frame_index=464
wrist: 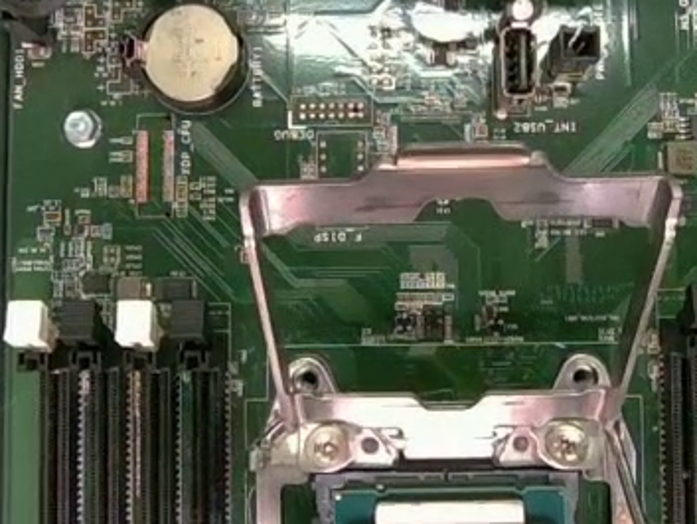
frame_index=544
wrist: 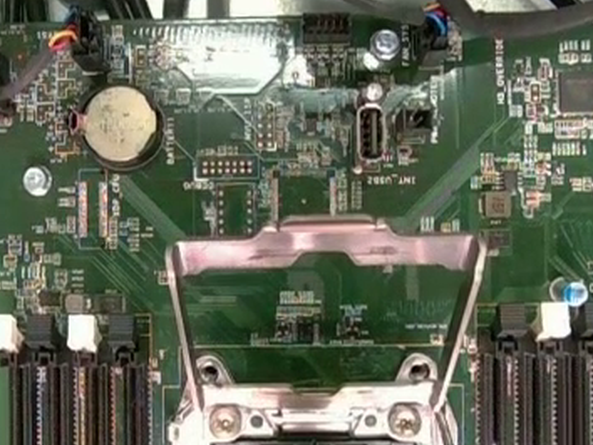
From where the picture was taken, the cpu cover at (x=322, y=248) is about 126mm away.
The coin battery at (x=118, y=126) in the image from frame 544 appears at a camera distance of 174mm.
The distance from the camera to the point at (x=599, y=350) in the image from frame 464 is 156mm.
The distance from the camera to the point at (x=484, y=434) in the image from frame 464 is 151mm.
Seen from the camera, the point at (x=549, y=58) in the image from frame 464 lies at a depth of 159mm.
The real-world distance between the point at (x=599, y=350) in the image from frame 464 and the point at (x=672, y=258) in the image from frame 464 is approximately 24mm.
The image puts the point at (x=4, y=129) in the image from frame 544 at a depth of 179mm.
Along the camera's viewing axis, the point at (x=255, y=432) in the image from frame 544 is 168mm out.
